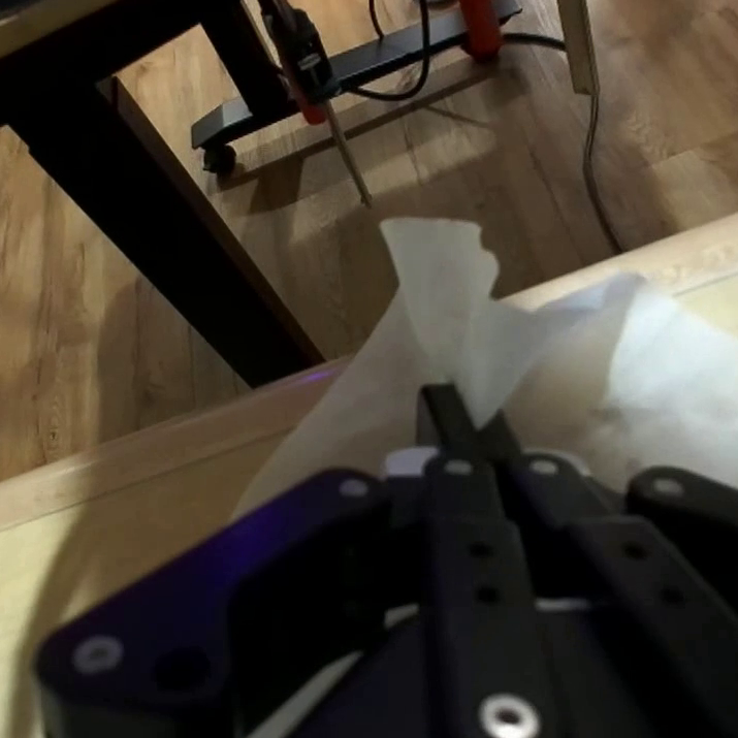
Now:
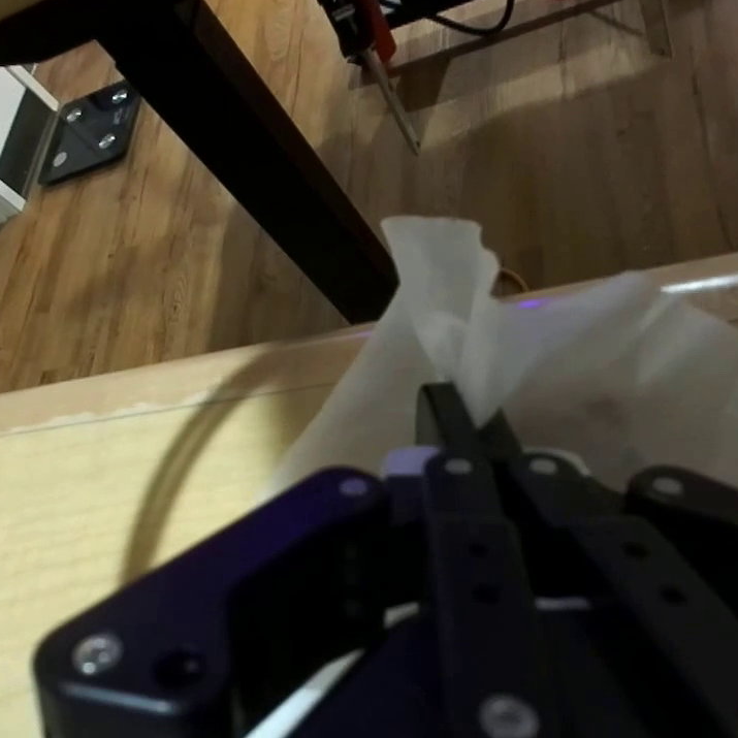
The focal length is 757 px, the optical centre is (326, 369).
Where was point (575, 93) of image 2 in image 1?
[429, 176]
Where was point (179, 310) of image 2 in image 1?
[58, 436]
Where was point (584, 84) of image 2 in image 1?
[435, 168]
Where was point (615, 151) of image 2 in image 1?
[478, 222]
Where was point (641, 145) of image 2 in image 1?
[500, 214]
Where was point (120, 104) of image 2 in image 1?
out of view
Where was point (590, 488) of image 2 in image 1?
on the gripper
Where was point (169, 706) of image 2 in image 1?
on the gripper
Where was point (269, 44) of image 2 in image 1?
hidden
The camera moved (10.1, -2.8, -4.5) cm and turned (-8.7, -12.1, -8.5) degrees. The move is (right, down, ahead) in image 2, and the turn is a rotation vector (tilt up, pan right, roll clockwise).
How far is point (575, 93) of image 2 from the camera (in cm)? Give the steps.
Same point in image 1: (429, 176)
Lens distortion: small
Corrected for the turn = (429, 176) rotated by (8.7, 12.1, 8.5) degrees = (650, 64)
Disparity in x = 650 − 575 = 75 px
Pixels from centre = 650 − 326 = 324 px
Depth = (focal length × move right − pixels from centre × move ahead) ÷ disparity = (757 × 10.1 − 324 × (-4.5)) ÷ 75 = (7645.7 − (-1458)) ÷ 75 = 9103.7 ÷ 75 = 121.4 cm
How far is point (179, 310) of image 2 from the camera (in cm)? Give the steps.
Same point in image 1: (58, 436)
Lens distortion: small
Corrected for the turn = (58, 436) rotated by (8.7, 12.1, 8.5) degrees = (229, 293)
Disparity in x = 229 − 179 = 50 px
Pixels from centre = 229 − 326 = -97 px
Depth = (focal length × move right − pixels from centre × move ahead) ÷ disparity = (757 × 10.1 − (-97) × (-4.5)) ÷ 50 = (7645.7 − 436.5) ÷ 50 = 7209.2 ÷ 50 = 144.2 cm
